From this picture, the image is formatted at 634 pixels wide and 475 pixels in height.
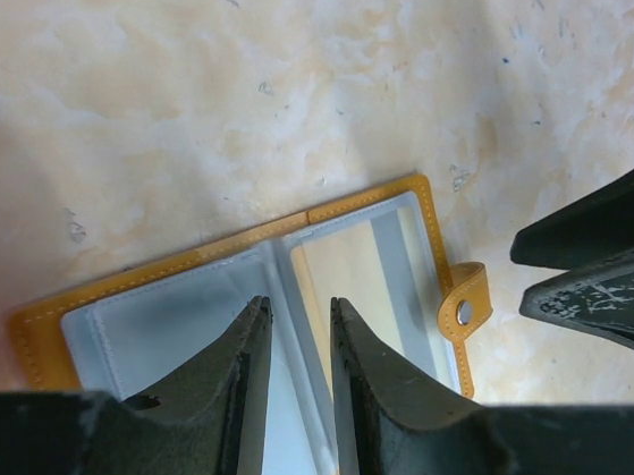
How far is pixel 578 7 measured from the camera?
0.253 m

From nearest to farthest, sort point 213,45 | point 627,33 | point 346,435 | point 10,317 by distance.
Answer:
point 346,435
point 10,317
point 213,45
point 627,33

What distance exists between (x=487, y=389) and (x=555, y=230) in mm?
87

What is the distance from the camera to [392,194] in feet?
0.653

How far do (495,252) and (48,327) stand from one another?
18.6 cm

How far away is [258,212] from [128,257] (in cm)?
4.6

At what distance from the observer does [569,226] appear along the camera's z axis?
182mm

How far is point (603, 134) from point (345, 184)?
0.540ft

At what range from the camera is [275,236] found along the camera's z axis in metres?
0.175

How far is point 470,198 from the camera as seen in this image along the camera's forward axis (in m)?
0.221

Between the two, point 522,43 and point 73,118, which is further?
point 522,43

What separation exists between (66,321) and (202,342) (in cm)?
4.1

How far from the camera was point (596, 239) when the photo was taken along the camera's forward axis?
183 millimetres

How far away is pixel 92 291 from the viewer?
0.146 meters

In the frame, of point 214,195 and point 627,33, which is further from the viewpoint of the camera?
point 627,33

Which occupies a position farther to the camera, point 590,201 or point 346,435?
point 590,201

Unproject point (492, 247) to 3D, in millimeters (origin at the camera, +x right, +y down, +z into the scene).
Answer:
(81, 5, 229)

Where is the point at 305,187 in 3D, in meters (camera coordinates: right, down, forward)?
(-0.004, -0.018, 0.182)

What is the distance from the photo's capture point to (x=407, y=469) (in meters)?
0.055

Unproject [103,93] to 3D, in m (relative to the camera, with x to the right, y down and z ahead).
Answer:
(-0.065, -0.044, 0.148)

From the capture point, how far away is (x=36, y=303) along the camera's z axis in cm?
14.0

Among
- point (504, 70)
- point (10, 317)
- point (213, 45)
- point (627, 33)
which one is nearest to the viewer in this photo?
point (10, 317)

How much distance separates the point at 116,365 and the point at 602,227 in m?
0.172
